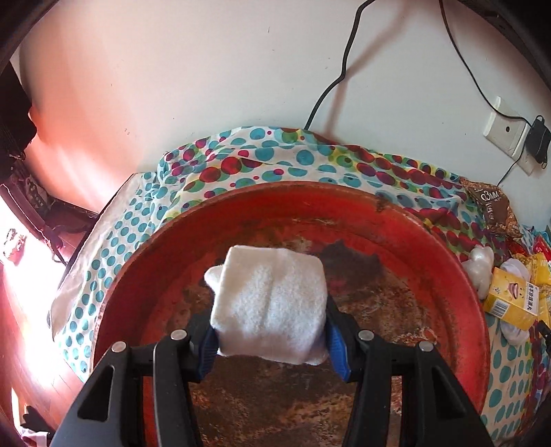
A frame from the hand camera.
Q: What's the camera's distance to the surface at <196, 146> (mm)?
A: About 348 mm.
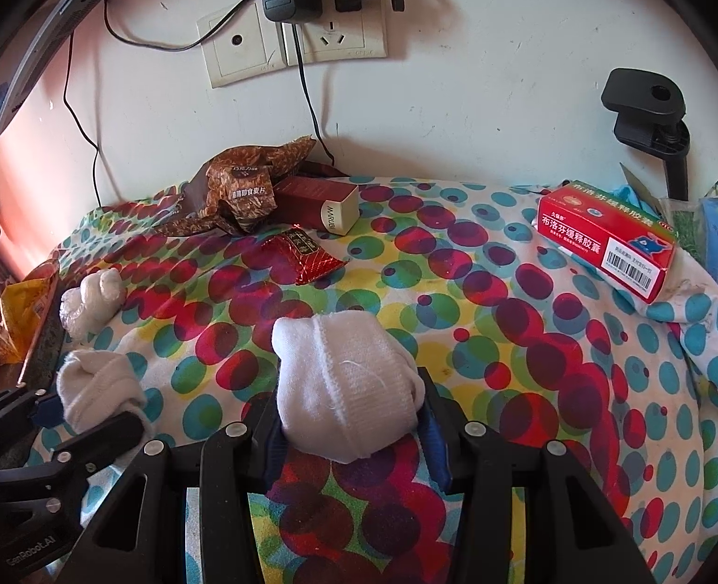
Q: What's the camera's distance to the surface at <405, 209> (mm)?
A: About 215 mm.
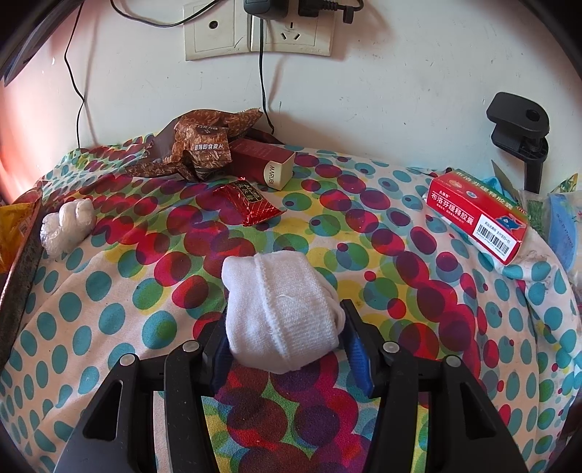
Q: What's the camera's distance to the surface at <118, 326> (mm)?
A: About 102 mm.
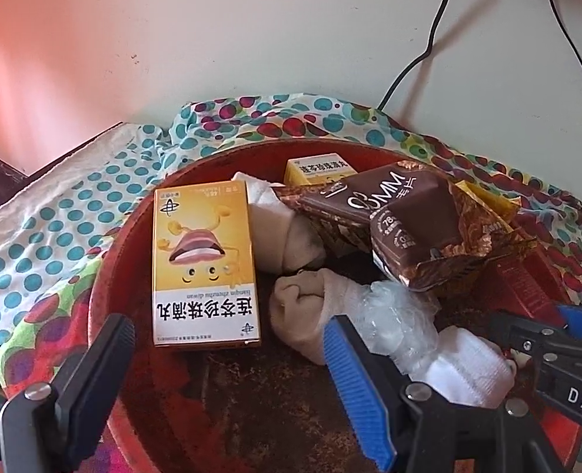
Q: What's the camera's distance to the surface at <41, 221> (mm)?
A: About 412 mm.
